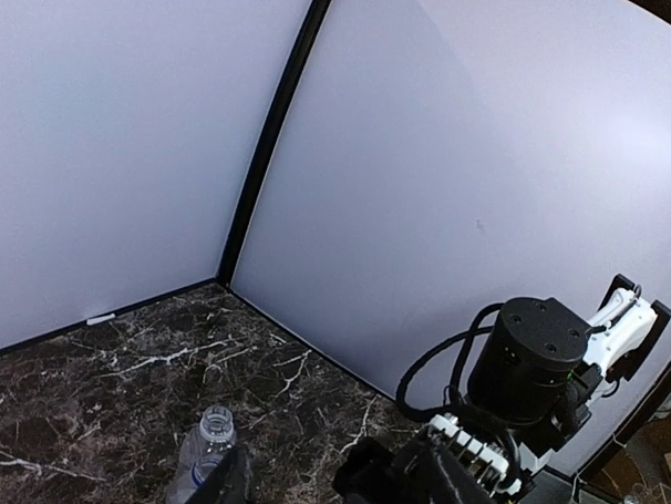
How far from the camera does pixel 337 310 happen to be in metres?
0.870

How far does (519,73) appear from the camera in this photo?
1.953 ft

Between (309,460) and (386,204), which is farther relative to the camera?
(386,204)

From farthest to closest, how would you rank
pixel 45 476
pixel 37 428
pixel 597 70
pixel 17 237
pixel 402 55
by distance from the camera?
pixel 402 55 > pixel 597 70 > pixel 17 237 > pixel 37 428 > pixel 45 476

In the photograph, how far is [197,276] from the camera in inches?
35.20

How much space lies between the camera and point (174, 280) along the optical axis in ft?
2.706

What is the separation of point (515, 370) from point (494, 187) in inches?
21.85

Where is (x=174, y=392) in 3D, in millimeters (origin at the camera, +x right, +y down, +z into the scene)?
(-262, 229, 553)

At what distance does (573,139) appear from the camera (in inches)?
22.62

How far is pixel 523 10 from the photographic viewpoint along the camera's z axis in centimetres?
56.1

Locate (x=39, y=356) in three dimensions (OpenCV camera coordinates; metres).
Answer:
(-0.482, 0.168, 0.472)

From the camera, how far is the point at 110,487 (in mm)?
357

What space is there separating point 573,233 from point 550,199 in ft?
0.243

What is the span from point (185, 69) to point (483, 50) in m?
0.545

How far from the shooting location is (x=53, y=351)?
498mm

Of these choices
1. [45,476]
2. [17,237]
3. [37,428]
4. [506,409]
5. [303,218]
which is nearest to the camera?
[506,409]

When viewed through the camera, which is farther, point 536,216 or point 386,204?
point 386,204

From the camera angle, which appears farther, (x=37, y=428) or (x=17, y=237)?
(x=17, y=237)

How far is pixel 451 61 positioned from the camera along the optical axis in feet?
2.134

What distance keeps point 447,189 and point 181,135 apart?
514 millimetres

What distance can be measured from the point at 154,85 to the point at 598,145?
0.772 metres

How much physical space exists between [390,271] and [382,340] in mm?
161

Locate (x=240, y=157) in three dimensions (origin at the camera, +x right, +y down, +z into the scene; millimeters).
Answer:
(-213, -213, 826)
